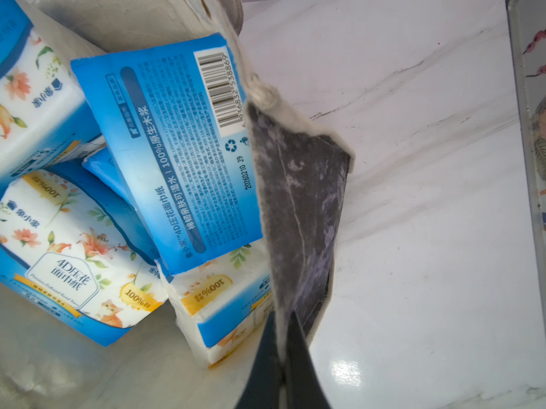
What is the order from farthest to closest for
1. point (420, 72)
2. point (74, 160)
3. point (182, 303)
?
point (420, 72) → point (74, 160) → point (182, 303)

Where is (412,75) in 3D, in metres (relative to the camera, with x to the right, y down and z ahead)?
(0.221, -0.191, 0.347)

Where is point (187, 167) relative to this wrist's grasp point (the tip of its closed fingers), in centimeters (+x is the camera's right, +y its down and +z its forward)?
(-5.6, -6.9, 4.5)

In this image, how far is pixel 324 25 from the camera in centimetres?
38.4

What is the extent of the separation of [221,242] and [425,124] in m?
0.35

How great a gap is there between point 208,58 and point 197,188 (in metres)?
0.07

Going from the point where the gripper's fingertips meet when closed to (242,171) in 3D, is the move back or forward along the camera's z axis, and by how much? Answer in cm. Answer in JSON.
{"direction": "forward", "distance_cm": 5.7}

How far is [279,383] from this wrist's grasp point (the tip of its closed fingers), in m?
0.03

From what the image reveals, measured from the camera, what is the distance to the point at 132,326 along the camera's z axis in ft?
0.67

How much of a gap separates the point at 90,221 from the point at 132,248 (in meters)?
0.04

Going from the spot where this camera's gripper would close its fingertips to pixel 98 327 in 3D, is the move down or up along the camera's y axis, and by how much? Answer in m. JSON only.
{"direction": "down", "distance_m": 0.047}

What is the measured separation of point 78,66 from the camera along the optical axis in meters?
0.12

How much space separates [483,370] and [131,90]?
0.46 m

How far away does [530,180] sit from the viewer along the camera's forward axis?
309 mm

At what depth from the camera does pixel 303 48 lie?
0.39 m

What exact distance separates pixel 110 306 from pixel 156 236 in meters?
0.10

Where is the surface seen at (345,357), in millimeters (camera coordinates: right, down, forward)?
(102, 198, 323)

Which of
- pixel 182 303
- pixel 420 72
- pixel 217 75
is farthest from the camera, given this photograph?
pixel 420 72

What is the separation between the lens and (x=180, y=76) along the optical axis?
0.423ft

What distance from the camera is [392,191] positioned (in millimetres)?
333

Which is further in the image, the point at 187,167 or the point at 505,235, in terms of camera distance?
the point at 505,235

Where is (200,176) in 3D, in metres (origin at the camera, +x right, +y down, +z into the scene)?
(-0.046, -0.017, 0.146)

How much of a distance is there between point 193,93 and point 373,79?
332 mm

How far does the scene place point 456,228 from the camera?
1.028 feet

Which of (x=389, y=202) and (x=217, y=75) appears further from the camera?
(x=389, y=202)

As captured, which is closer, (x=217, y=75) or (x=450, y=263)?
(x=217, y=75)

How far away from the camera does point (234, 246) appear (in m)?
0.17
